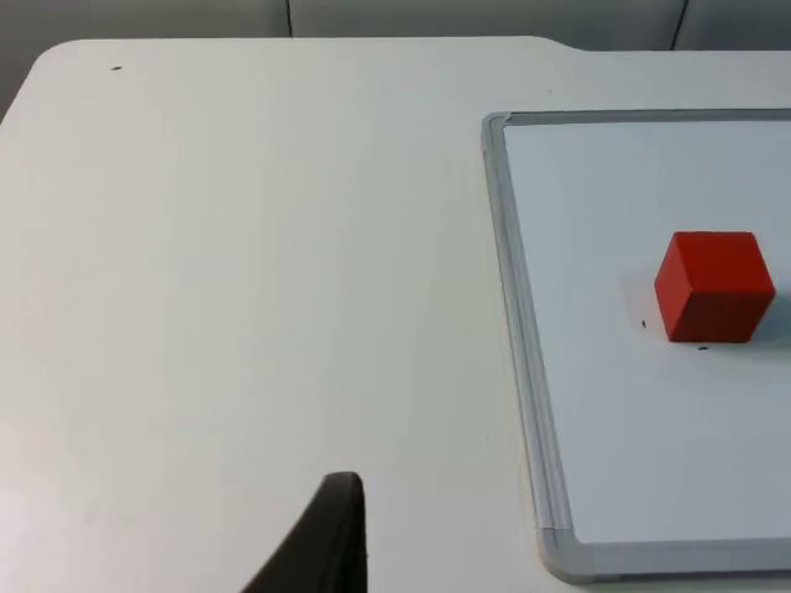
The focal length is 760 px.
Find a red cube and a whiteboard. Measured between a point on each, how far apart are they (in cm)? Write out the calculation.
Red cube: pixel (714, 289), depth ≈ 44.2 cm
Whiteboard: pixel (674, 431), depth ≈ 44.4 cm
Offset across the image ≈ 8.6 cm
Depth offset = 44.4 − 44.2 = 0.2 cm
Distance = √(offset across the image² + depth offset²) = √(8.6² + 0.2²) = 8.6 cm
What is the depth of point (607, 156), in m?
0.612
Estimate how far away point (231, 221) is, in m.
0.567
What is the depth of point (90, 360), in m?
0.478
